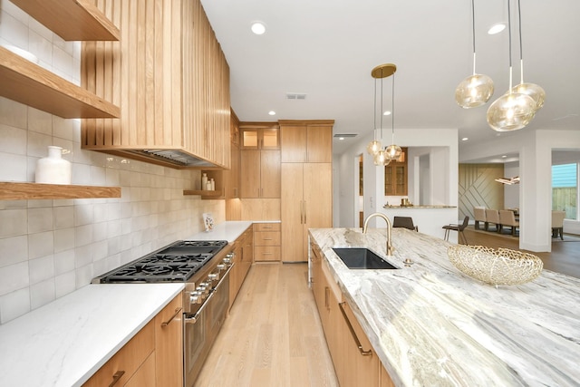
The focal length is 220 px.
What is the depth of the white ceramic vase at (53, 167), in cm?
95.0
